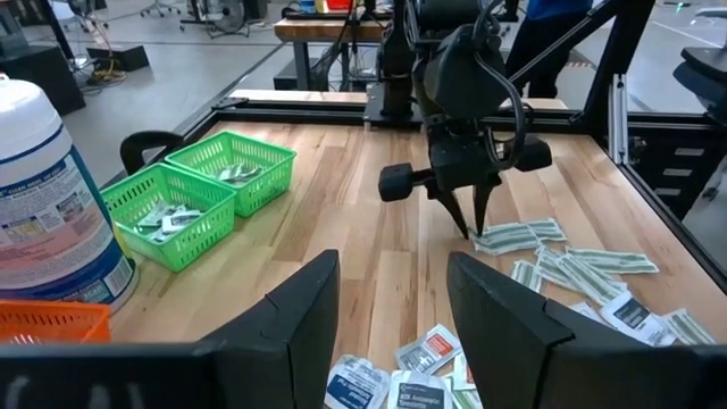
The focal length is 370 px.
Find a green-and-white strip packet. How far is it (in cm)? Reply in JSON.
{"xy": [617, 263], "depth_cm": 41.9}
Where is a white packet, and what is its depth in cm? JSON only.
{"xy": [425, 356], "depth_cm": 33.0}
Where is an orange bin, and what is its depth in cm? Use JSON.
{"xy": [41, 322], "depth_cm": 32.0}
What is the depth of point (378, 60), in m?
0.655
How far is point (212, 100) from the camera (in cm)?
331.2
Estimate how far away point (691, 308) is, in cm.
36.7
